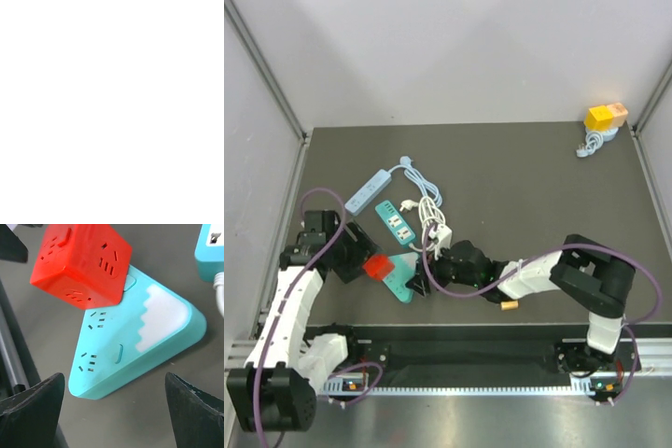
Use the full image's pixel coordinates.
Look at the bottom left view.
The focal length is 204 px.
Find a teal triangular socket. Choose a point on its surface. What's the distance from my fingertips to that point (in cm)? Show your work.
Where the fingertips would meet: at (114, 377), depth ~ 14.9 cm
Teal triangular socket: at (135, 348), depth ~ 15.7 cm
Ahead = object depth - fingertip depth = 15.7 - 14.9 = 0.8 cm
Right of the fingertips ~ 1.6 cm
Down from the fingertips ~ -2.1 cm
Distance = sqrt(ahead**2 + right**2 + down**2) = sqrt(0.8**2 + 1.6**2 + (-2.1)**2) = 2.8 cm
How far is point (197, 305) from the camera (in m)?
0.187
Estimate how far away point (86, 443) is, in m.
0.210
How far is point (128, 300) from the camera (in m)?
0.175
